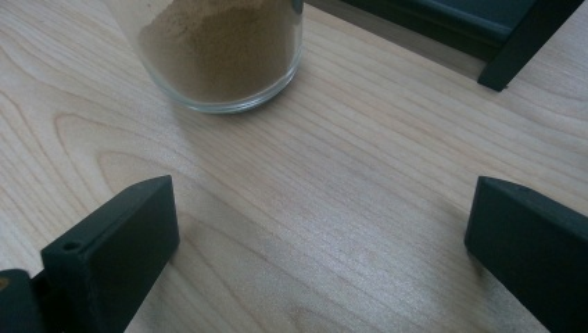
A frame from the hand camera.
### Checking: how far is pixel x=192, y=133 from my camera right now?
roughly 4.2 inches

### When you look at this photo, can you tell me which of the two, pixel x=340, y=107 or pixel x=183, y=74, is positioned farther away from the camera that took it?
pixel x=340, y=107

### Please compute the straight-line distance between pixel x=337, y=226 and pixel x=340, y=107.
roughly 1.8 inches

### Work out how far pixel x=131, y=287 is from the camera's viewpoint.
roughly 2.5 inches

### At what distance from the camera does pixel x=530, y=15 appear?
roughly 3.5 inches

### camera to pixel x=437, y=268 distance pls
roughly 3.5 inches

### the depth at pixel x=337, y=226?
roughly 3.7 inches

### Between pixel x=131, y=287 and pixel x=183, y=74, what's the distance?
roughly 2.2 inches

